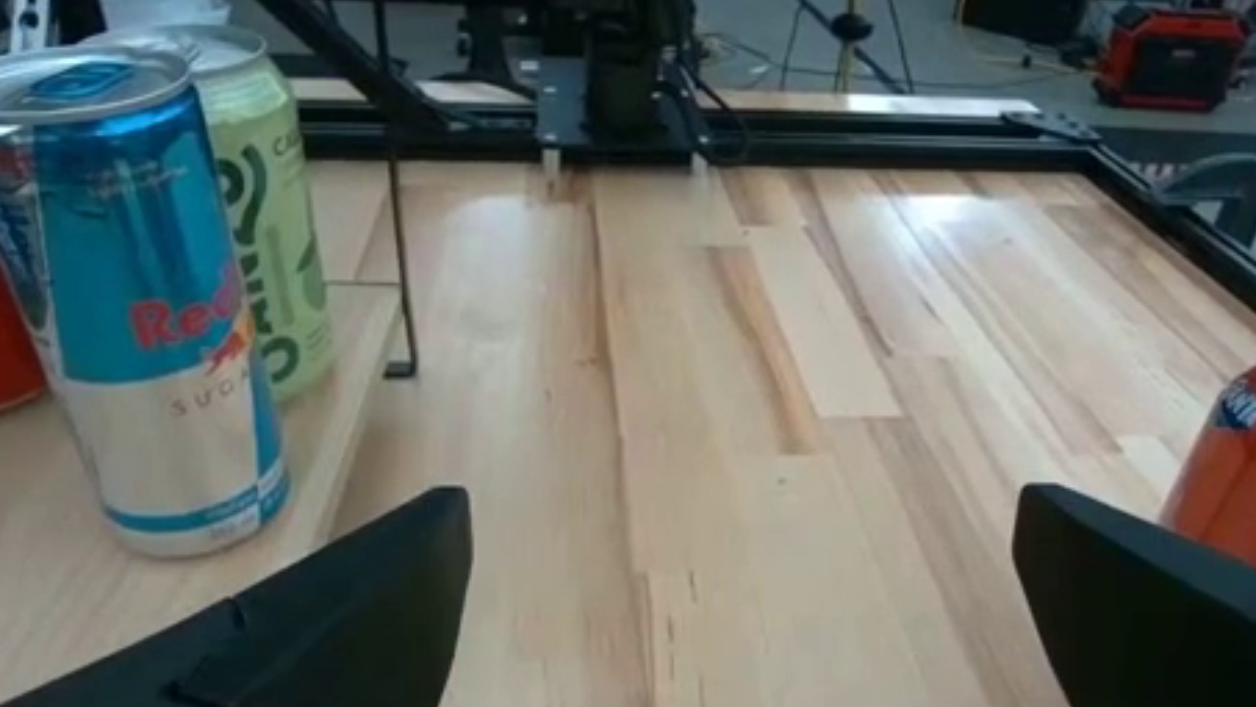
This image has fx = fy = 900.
distance camera the green can seen at (x=242, y=84)
Answer in inches. Answer in a sentence. The estimated depth of the green can seen at (x=242, y=84) from the camera is 10.4 in.
In three-dimensional space, how far apart are the blue-and-silver can seen at (x=70, y=123) and the green can seen at (x=242, y=84) (inches)? Answer in a sentence. The blue-and-silver can seen at (x=70, y=123) and the green can seen at (x=242, y=84) sit about 3.0 in from each other.
How long is the blue-and-silver can seen at (x=70, y=123) at its longest point (inches)? Answer in a sentence. The longest side of the blue-and-silver can seen at (x=70, y=123) is approximately 5.5 in.
What's the distance to the blue-and-silver can seen at (x=70, y=123) from the camera position (inches)? Answer in a sentence. The z-distance from the camera to the blue-and-silver can seen at (x=70, y=123) is 7.7 in.
